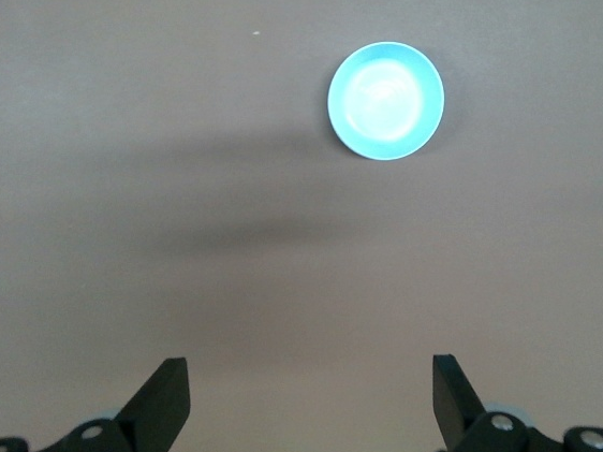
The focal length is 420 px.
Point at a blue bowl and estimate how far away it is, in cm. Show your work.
Position in the image: (386, 87)
Endpoints: (386, 42), (386, 159)
Size in pixels = 159 - 42 = 117 px
Real size ≈ 12.5 cm
Depth = focal length * real size / size in pixels = 420 * 12.5 / 117 = 44.9 cm
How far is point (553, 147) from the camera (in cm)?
48.4
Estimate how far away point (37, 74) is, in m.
0.473
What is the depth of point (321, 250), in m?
0.523
